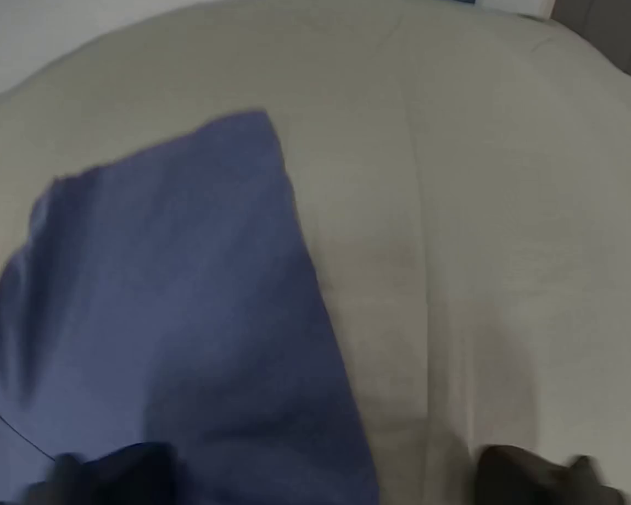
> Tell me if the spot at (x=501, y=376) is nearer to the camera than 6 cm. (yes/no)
no
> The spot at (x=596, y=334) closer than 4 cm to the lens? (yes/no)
no
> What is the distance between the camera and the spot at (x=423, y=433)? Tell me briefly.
9.2 cm.
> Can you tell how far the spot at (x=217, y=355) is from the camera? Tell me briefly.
Close to 11.1 cm.
